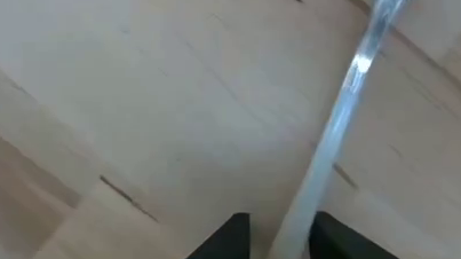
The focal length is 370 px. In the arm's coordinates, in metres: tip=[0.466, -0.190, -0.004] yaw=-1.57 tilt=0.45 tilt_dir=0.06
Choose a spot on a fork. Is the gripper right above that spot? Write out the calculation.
Fork: at (332, 158)
Where the gripper would land: (280, 228)
Gap right in the picture: about 0.015 m
Gap up in the picture: about 0.020 m
Picture right, in the arm's axes = (cos(yaw), sin(yaw)) = (cos(-1.57), sin(-1.57)) = (0.001, -1.000)
Picture up, in the arm's axes = (-sin(yaw), cos(yaw)) = (1.000, 0.001)
Move = gap right * picture right + gap up * picture up = 0.015 * (0.001, -1.000) + 0.020 * (1.000, 0.001) = (0.020, -0.015) m
New position = tip + move = (0.466, -0.190) + (0.020, -0.015) = (0.486, -0.205) m
Distance to move = sqrt(0.020^2 + (-0.015)^2) = 0.025 m
Lined up (within 0.02 m)? 0.025 >= 0.02, so no
